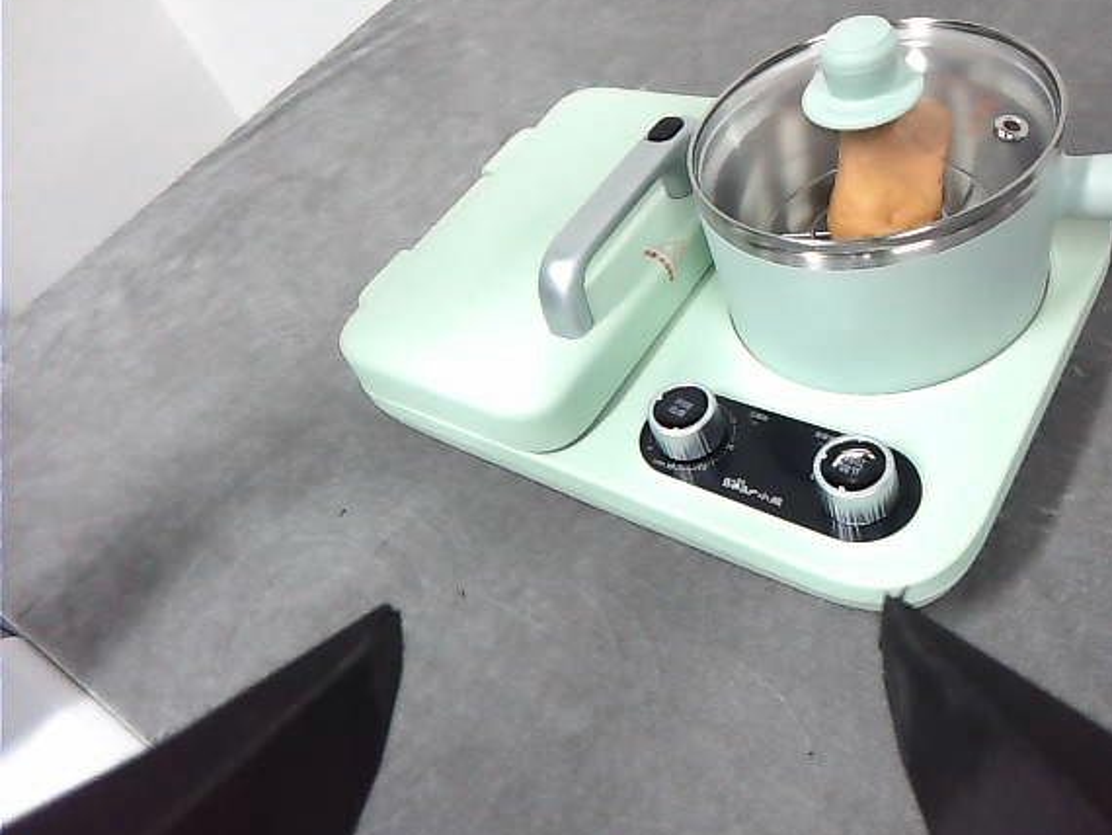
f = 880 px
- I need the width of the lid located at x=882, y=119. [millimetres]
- 101 millimetres.
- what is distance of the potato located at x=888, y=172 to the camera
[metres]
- 0.374 metres.
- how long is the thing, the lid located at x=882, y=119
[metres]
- 0.152 metres.
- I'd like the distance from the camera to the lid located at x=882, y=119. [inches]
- 14.1 inches.
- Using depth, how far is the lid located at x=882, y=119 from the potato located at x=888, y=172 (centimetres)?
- 2.5 centimetres.
